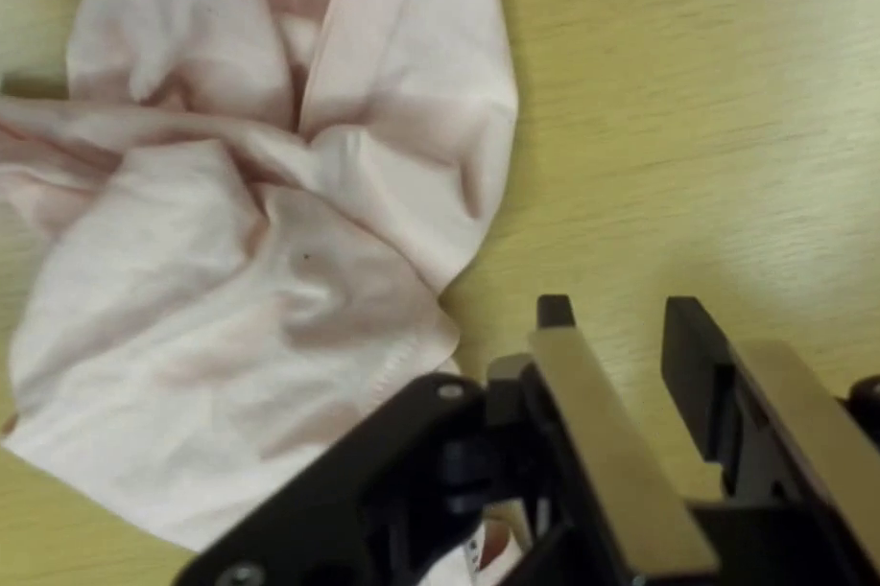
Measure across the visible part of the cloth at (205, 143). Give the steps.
Real size ≈ 16.4 cm
Edges: (71, 36), (454, 344)
Apparent size = √((454 − 71)² + (344 − 36)²) = 491 px
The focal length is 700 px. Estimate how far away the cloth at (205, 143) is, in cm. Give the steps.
Distance from the camera = focal length × real size ÷ apparent size = 700 × 16.4 ÷ 491 = 23.4 cm
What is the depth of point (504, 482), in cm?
12.0
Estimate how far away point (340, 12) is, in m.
0.225
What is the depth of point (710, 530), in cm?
8.5
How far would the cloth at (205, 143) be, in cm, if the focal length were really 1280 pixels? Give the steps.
Distance from the camera = focal length × real size ÷ apparent size = 1280 × 16.4 ÷ 491 = 42.8 cm
